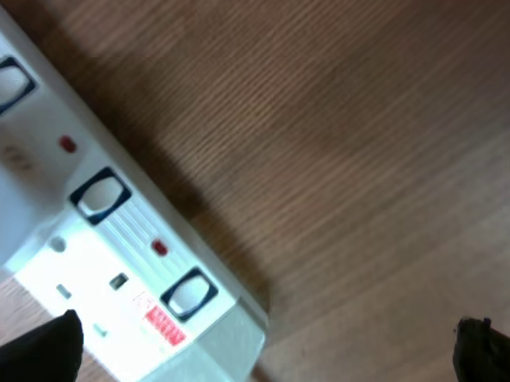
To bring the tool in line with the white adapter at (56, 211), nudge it left.
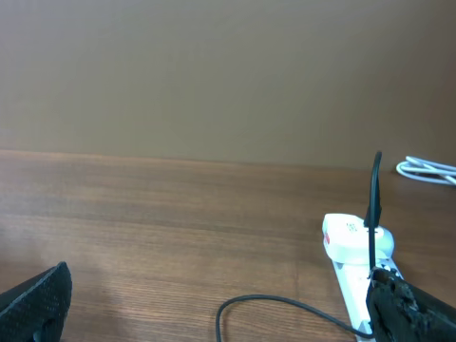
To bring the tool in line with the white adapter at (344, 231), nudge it right.
